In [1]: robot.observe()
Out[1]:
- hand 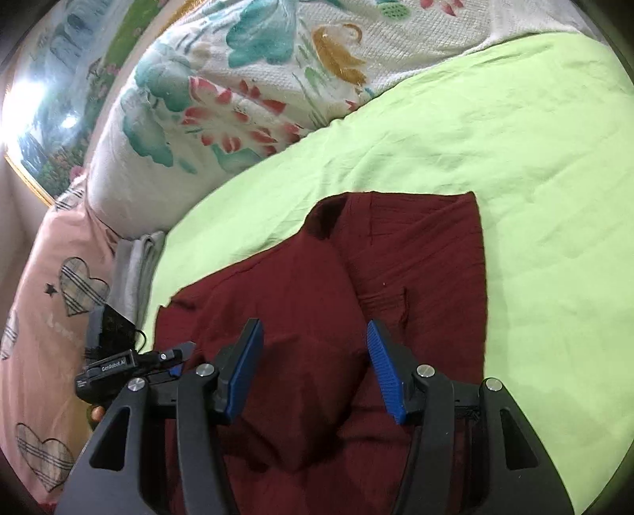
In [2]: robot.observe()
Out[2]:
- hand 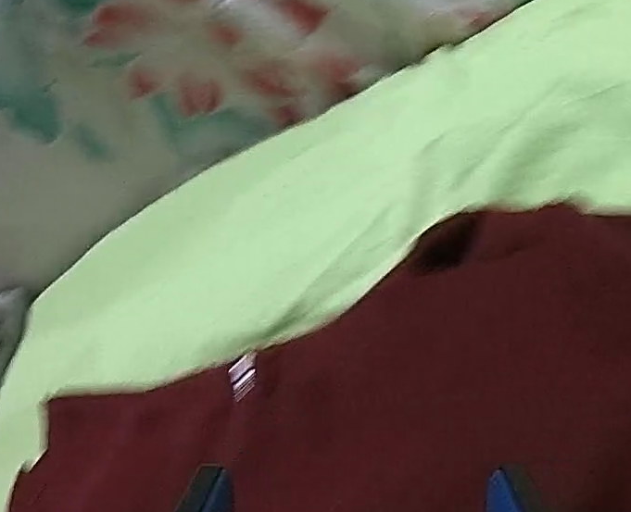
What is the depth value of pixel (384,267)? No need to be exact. approximately 13in
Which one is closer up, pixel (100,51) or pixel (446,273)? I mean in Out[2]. pixel (446,273)
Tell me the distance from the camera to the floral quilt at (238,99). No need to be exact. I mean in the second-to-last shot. approximately 14in
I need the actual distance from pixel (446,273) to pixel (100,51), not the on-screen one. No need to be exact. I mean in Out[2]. approximately 15in
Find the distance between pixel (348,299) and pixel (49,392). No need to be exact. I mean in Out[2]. approximately 13in
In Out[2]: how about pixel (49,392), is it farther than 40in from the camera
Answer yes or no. no
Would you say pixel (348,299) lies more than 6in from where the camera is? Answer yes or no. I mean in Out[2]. yes
